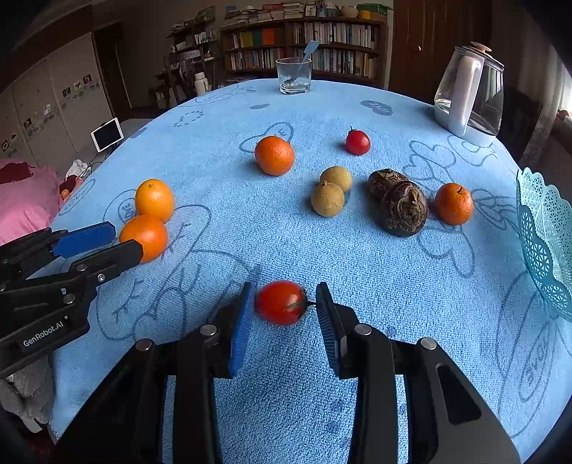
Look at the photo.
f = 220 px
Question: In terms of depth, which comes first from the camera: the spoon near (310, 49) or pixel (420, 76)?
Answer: The spoon near (310, 49), it seems.

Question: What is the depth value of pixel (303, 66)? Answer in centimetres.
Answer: Around 33.8 centimetres.

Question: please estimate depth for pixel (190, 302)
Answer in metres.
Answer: It's roughly 0.130 metres from the lens.

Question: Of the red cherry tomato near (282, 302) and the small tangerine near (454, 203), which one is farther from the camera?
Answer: I think the small tangerine.

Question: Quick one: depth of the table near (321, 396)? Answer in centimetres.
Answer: Close to 9.0 centimetres.

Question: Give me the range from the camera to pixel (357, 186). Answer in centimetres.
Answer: It's about 19.5 centimetres away.

